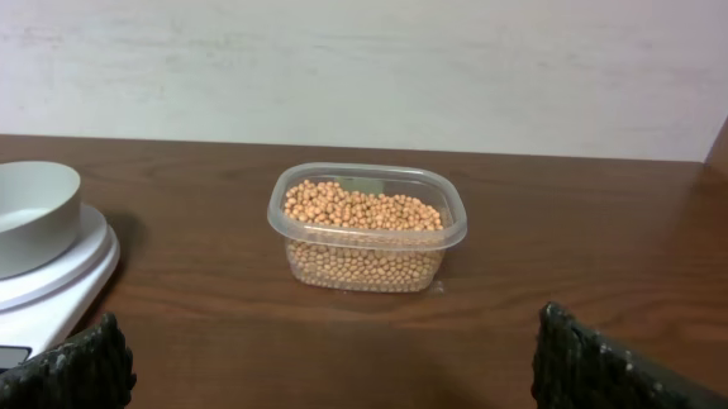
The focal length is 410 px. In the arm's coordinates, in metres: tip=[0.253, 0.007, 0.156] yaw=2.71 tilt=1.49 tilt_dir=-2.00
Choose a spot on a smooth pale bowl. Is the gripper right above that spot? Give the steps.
Smooth pale bowl: pixel (0, 208)
Where the gripper would land: below the image
Gap right in the image ~ -0.280 m
Gap up in the image ~ 0.238 m
Image right, in the arm's axes = (cos(yaw), sin(yaw)) = (cos(2.71), sin(2.71)) = (-0.908, 0.418)
Image up, in the arm's axes = (-sin(yaw), cos(yaw)) = (-0.418, -0.908)
Move = gap right * image right + gap up * image up = -0.280 * (-0.908, 0.418) + 0.238 * (-0.418, -0.908) = (0.155, -0.333) m
Target = tip + move = (0.253, 0.007) + (0.155, -0.333) = (0.408, -0.326) m
Distance to move = sqrt(0.155**2 + (-0.333)**2) = 0.367 m
Lined up (within 0.02 m)? 0.367 >= 0.02, so no
